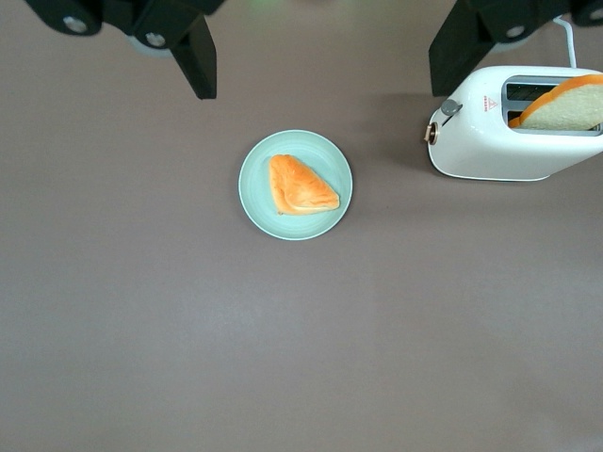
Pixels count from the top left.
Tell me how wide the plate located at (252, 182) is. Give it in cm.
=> 20.4
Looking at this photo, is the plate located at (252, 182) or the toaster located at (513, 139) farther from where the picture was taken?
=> plate
